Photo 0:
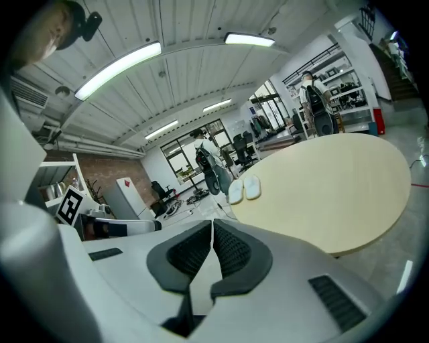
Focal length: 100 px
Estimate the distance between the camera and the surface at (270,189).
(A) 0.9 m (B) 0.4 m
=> (B)
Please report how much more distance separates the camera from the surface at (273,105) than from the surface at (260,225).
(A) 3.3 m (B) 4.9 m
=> (B)
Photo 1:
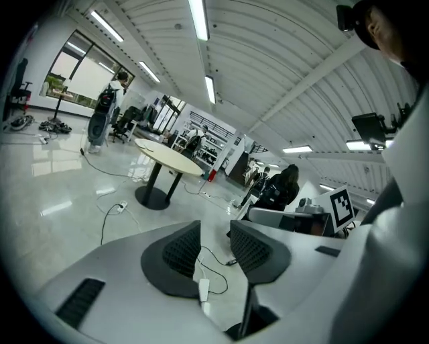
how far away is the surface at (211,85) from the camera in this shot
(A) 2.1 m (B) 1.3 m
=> (A)
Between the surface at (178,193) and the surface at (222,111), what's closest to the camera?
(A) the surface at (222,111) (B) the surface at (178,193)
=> (B)
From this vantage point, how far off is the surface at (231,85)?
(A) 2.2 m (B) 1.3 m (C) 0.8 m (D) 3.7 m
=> (A)
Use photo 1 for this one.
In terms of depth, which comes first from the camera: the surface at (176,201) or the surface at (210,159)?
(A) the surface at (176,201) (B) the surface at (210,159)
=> (A)
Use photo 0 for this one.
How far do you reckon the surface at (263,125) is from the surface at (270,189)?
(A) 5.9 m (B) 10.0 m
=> (A)
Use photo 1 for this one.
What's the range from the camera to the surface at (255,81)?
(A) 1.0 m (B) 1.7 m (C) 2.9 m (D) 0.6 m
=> (B)
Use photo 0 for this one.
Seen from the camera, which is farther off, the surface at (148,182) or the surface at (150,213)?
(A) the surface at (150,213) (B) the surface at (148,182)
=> (B)
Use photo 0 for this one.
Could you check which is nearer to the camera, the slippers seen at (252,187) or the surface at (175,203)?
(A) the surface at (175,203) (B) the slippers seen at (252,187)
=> (B)
